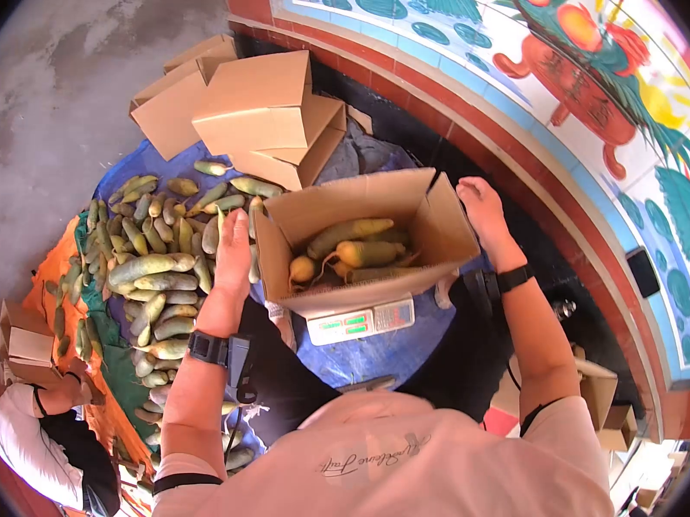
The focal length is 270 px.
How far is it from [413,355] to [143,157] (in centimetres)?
149.1

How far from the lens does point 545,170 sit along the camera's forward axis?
19.24 inches

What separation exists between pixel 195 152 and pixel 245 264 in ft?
3.219

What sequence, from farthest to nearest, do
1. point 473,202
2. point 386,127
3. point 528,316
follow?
1. point 386,127
2. point 473,202
3. point 528,316

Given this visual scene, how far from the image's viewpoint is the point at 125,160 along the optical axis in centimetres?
99.2

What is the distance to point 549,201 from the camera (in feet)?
1.693

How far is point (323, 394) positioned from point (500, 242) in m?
0.404

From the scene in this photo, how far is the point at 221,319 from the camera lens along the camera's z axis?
30.0 centimetres

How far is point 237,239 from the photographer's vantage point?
33.6cm

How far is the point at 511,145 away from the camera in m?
0.524

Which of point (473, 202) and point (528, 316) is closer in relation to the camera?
point (528, 316)

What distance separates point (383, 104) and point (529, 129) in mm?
492

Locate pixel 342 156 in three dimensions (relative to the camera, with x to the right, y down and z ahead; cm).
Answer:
(-0.7, -40.5, 100.5)

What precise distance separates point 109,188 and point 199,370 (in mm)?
1323

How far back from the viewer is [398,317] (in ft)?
2.594

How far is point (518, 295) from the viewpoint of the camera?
0.294 metres

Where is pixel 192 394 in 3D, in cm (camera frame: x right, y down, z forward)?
(-18.3, 16.6, 25.2)

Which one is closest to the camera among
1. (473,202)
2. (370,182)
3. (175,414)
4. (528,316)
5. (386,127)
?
(175,414)

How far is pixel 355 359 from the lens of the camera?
782 millimetres

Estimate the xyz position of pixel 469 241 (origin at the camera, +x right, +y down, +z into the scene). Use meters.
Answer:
(0.225, -0.031, 0.444)

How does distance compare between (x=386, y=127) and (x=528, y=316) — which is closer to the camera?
(x=528, y=316)

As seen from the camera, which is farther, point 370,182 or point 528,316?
point 370,182

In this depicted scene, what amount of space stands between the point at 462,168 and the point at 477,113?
0.199 metres
